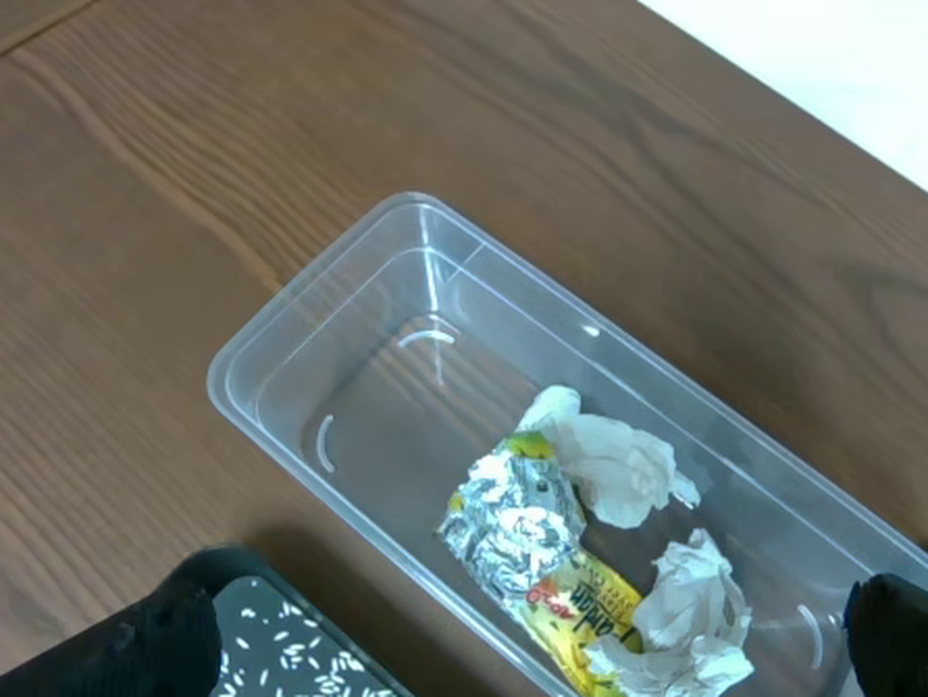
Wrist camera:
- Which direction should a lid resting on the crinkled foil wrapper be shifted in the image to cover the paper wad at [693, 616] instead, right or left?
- right
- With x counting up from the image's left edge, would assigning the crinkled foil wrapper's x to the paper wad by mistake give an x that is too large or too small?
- too small
